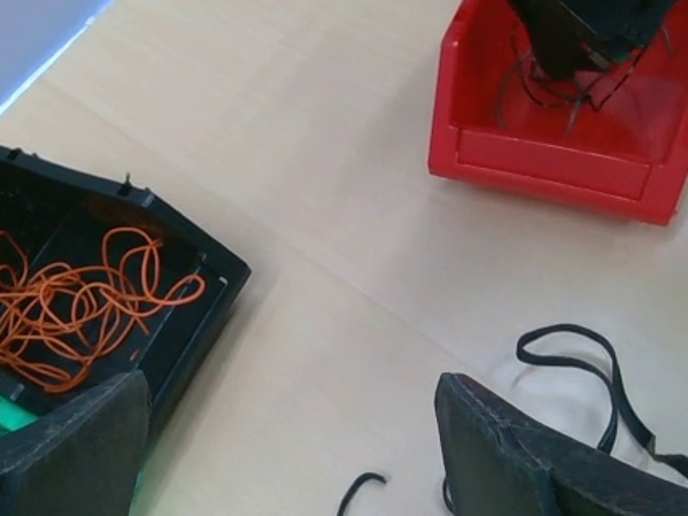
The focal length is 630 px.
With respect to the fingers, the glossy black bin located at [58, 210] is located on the left.
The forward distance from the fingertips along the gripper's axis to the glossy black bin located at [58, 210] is 22 cm.
